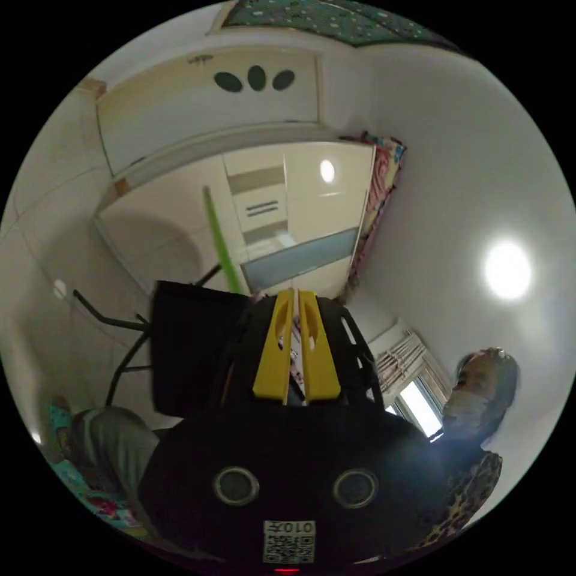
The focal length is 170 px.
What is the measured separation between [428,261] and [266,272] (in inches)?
73.50

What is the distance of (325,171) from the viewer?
105.3 cm

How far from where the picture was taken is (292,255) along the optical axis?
5.297 feet

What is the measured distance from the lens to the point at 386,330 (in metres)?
2.510

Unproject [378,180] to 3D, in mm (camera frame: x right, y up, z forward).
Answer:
(854, 1089, 1267)

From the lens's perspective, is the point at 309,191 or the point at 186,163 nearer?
the point at 186,163

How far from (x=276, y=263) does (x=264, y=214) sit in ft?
1.765

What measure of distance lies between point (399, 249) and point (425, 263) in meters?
0.390

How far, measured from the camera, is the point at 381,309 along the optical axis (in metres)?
2.775

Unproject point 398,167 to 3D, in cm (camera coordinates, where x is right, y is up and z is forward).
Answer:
(113.2, 131.1, 122.2)

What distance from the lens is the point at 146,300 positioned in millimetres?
1113

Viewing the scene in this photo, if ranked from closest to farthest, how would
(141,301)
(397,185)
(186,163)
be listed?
(186,163)
(141,301)
(397,185)

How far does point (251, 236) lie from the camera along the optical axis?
124.6cm

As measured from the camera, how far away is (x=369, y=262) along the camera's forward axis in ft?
8.416

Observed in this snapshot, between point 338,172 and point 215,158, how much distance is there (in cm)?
91.2

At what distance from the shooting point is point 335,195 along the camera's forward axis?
1.266m

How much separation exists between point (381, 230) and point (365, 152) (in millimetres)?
1237

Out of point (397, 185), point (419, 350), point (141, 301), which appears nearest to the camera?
point (141, 301)

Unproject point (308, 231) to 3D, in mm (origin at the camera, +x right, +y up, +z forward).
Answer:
(176, 562, 1463)

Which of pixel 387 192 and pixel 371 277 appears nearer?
pixel 387 192

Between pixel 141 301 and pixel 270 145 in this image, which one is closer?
pixel 270 145

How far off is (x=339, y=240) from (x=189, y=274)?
4.923ft

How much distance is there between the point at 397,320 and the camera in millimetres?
2563
